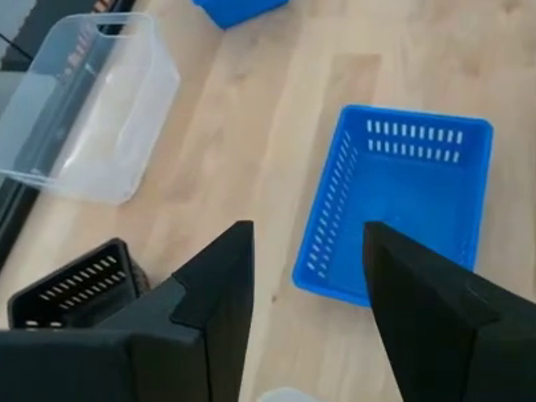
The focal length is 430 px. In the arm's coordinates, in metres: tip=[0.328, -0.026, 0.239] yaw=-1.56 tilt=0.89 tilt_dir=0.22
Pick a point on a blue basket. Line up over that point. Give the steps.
Blue basket: at (403, 178)
Spot straight below the gripper: (367, 353)
Offset right in the picture ≈ 0.045 m
Offset up in the picture ≈ 0.136 m
Picture right, in the arm's axes = (cos(yaw), sin(yaw)) = (cos(-1.56), sin(-1.56)) = (0.011, -1.000)
Picture up, in the arm's axes = (-sin(yaw), cos(yaw)) = (1.000, 0.011)
Move = offset right * picture right + offset up * picture up = 0.045 * (0.011, -1.000) + 0.136 * (1.000, 0.011) = (0.136, -0.044) m
Goal = tip + move = (0.328, -0.026) + (0.136, -0.044) = (0.464, -0.070) m
Distance to move = sqrt(0.136^2 + (-0.044)^2) = 0.143 m
Lined up already (within 0.02 m)? 0.143 >= 0.02, so no
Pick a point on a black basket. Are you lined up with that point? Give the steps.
Black basket: at (85, 291)
Spot straight below the gripper: (367, 353)
Offset right in the picture ≈ -0.238 m
Offset up in the picture ≈ 0.055 m
Picture right, in the arm's axes = (cos(yaw), sin(yaw)) = (cos(-1.56), sin(-1.56)) = (0.011, -1.000)
Picture up, in the arm's axes = (-sin(yaw), cos(yaw)) = (1.000, 0.011)
Move = offset right * picture right + offset up * picture up = -0.238 * (0.011, -1.000) + 0.055 * (1.000, 0.011) = (0.052, 0.239) m
Goal = tip + move = (0.328, -0.026) + (0.052, 0.239) = (0.380, 0.213) m
Distance to move = sqrt(0.052^2 + 0.239^2) = 0.245 m
Lined up (within 0.02 m)? 0.245 >= 0.02, so no
